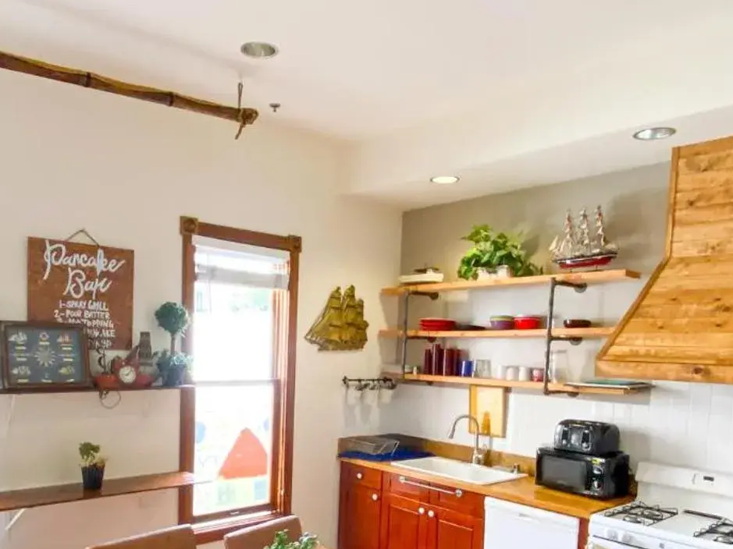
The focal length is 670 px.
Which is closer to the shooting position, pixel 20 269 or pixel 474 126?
pixel 20 269

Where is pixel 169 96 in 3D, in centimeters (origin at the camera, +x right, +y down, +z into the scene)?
(-91, -78, 317)

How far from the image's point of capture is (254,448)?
4.15 m

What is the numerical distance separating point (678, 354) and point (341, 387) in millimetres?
2171

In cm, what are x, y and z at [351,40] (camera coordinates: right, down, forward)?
(-8, -97, 310)

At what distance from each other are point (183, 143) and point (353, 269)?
144 cm

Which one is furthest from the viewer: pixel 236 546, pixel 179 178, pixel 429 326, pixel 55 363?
pixel 429 326

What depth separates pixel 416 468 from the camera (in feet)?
13.7

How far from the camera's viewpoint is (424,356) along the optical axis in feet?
15.5

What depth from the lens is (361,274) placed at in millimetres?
4771

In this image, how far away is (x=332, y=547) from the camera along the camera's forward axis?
4.47m

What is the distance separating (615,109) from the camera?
3289 mm

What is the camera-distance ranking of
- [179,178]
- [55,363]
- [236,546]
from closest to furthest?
[236,546] < [55,363] < [179,178]

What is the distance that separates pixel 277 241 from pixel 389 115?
990mm

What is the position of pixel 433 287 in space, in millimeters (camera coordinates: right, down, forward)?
(423, 120, 4501)

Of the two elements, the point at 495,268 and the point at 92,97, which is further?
the point at 495,268

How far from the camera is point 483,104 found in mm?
3836

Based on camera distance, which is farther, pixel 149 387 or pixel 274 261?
pixel 274 261

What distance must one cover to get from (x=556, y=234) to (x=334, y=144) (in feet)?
5.07

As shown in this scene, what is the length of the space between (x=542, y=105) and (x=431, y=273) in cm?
137

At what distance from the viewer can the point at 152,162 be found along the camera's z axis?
3.73 m

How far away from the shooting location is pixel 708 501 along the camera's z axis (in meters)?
3.37

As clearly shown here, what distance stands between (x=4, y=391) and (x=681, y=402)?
135 inches
